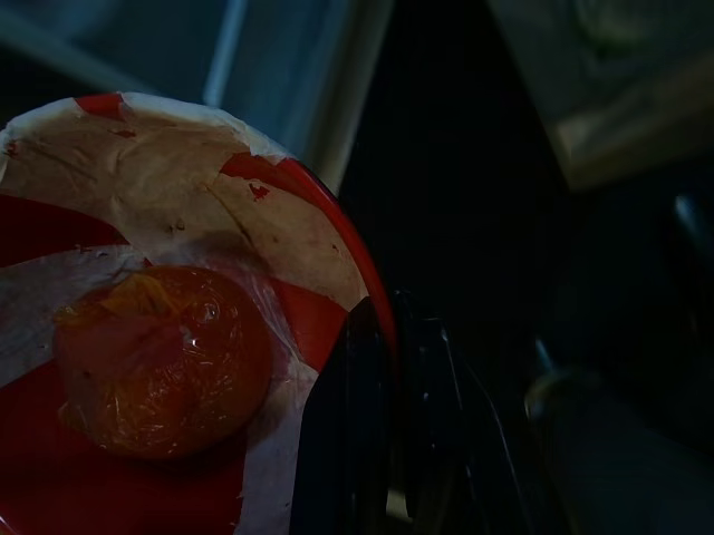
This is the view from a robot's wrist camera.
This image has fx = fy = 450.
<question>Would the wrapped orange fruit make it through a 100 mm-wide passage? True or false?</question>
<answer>True</answer>
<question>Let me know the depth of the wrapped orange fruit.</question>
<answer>Roughly 119 mm from the viewpoint.</answer>
